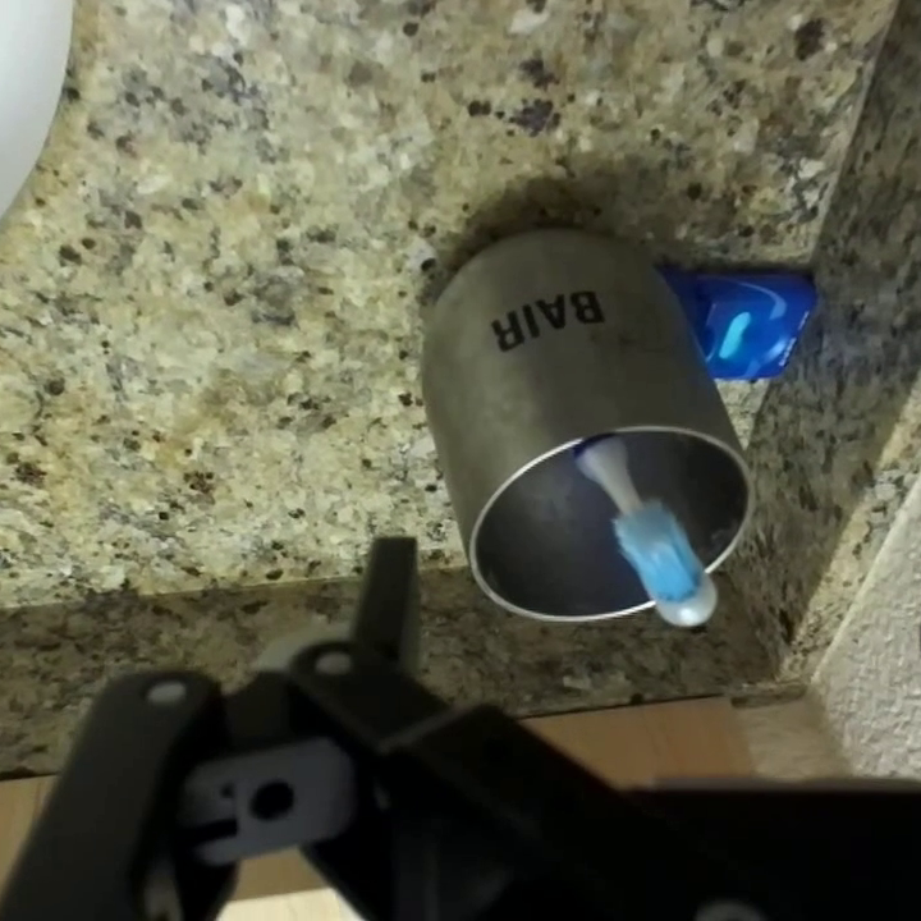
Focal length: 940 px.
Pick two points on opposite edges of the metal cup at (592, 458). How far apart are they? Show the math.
True size ~ 11.7 cm
Edges: (526, 233), (637, 611)
Size in pixels = sqrt((637 - 526)**2 + (611 - 233)**2) = 394 px
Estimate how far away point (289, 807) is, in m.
0.115
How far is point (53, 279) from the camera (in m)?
0.295
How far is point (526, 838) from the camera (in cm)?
8.0
